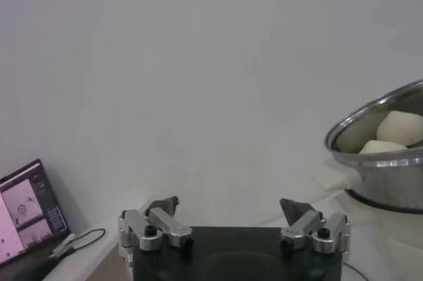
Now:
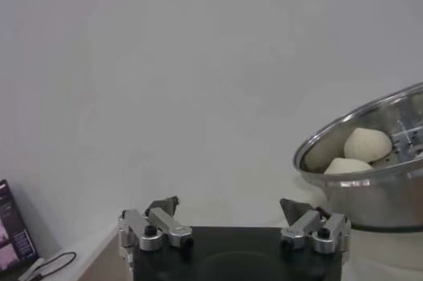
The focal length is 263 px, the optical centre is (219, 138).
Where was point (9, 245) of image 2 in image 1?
[44, 220]
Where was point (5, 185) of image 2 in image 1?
[40, 164]
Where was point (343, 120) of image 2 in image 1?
[378, 103]
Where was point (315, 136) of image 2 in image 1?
[347, 119]
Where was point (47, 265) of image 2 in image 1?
[78, 240]
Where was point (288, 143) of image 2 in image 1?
[315, 129]
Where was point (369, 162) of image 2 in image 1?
[406, 146]
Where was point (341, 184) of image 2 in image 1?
[376, 164]
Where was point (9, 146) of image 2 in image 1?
[42, 127]
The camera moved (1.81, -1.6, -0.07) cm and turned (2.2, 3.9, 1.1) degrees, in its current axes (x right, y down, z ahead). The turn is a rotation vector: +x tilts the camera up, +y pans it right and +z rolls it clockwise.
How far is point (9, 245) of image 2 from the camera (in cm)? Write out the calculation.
In image 1: (44, 220)
Lens distortion: small
Corrected for the turn = (44, 220) rotated by (-2.2, -3.9, -1.1) degrees = (16, 239)
Disparity in x = 16 - 9 = 7 px, too small to triangulate
Estimated depth ≈ 72.5 cm
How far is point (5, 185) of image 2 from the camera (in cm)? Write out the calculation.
In image 1: (40, 164)
Lens distortion: small
Corrected for the turn = (40, 164) rotated by (-2.2, -3.9, -1.1) degrees = (12, 180)
Disparity in x = 12 - 5 = 7 px, too small to triangulate
Estimated depth ≈ 73.1 cm
